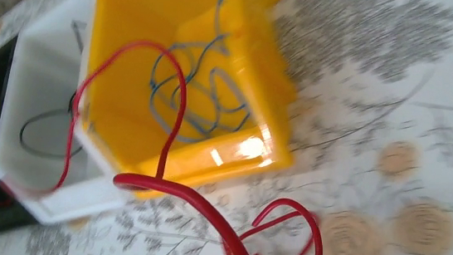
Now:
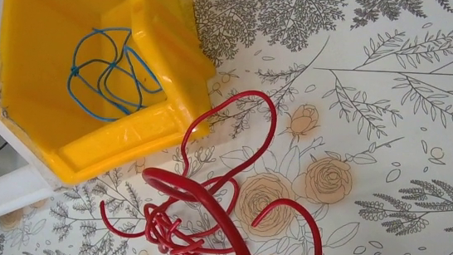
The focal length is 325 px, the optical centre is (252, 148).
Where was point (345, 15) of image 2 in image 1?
[452, 46]
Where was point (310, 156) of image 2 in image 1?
[404, 200]
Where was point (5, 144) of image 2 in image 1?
[78, 148]
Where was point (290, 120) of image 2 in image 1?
[381, 157]
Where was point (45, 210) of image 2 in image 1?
[111, 217]
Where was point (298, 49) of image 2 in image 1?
[394, 80]
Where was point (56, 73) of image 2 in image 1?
[136, 87]
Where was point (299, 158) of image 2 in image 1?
[391, 200]
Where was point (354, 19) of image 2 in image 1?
out of view
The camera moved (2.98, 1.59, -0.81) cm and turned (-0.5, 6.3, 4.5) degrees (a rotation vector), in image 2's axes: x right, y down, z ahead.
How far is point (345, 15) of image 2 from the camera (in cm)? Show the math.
Match in image 1: (452, 46)
Lens distortion: small
With the camera's turn undone = (452, 46) rotated by (0.5, -6.3, -4.5) degrees = (398, 36)
Shift in x = 398 − 345 = 53 px
Pixels from centre = 398 − 252 = 146 px
Depth = (focal length × move right − pixels from centre × move ahead) ÷ shift = (325 × 2.98 − 146 × (-0.81)) ÷ 53 = (968.5 − (-118.26)) ÷ 53 = 1086.76 ÷ 53 = 20.5 cm
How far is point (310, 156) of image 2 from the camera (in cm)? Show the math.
Match in image 1: (404, 200)
Lens distortion: small
With the camera's turn undone = (404, 200) rotated by (0.5, -6.3, -4.5) degrees = (366, 185)
Shift in x = 366 − 310 = 56 px
Pixels from centre = 366 − 252 = 114 px
Depth = (focal length × move right − pixels from centre × move ahead) ÷ shift = (325 × 2.98 − 114 × (-0.81)) ÷ 56 = (968.5 − (-92.34)) ÷ 56 = 1060.84 ÷ 56 = 18.9 cm
